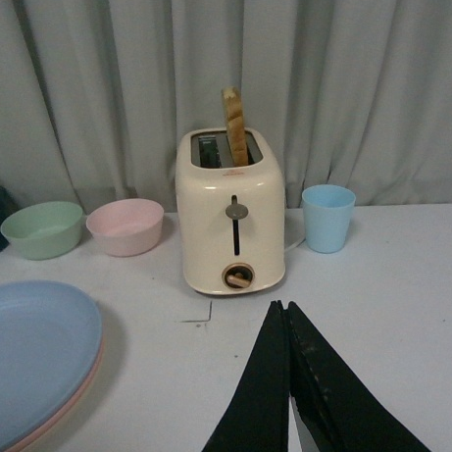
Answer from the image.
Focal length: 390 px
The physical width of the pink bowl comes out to 11.2 cm.
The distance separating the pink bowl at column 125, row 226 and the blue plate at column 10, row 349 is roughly 26.6 cm.
